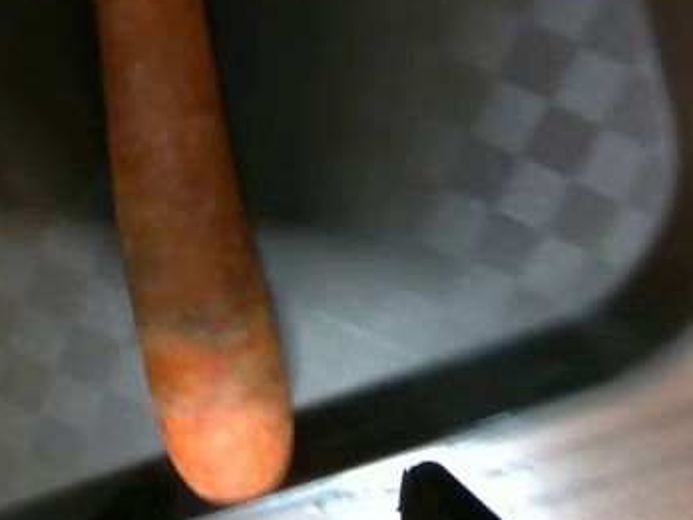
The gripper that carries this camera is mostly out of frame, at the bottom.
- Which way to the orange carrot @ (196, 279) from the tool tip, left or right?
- left
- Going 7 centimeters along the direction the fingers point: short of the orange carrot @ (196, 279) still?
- no
